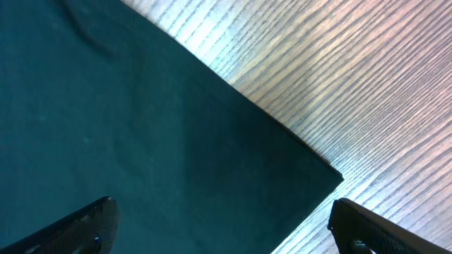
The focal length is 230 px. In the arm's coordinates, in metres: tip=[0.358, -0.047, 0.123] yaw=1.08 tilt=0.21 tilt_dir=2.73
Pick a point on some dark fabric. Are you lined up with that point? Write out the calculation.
Dark fabric: at (129, 128)
Going straight down, the gripper lands at: (227, 133)
Error right in the picture ≈ -0.096 m
Error up in the picture ≈ 0.004 m
Picture right, in the arm's axes = (cos(yaw), sin(yaw)) = (cos(1.08), sin(1.08)) = (0.471, 0.882)
Picture up, in the arm's axes = (-sin(yaw), cos(yaw)) = (-0.882, 0.471)
Move = error right × picture right + error up × picture up = -0.096 × (0.471, 0.882) + 0.004 × (-0.882, 0.471) = (-0.049, -0.083) m
New position = tip + move = (0.358, -0.047) + (-0.049, -0.083) = (0.309, -0.130) m
Distance to move = √((-0.049)² + (-0.083)²) = 0.096 m
Lined up (within 0.02 m)? 0.096 ≥ 0.02, so no
